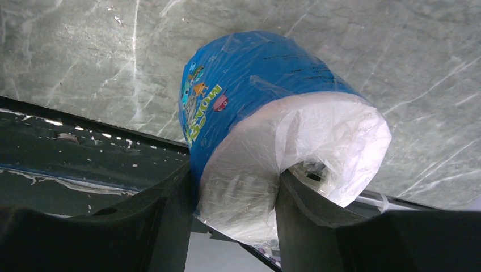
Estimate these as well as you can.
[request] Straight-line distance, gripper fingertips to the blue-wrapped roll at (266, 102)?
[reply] 6.1 cm
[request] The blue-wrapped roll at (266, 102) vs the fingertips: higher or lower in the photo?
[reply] higher
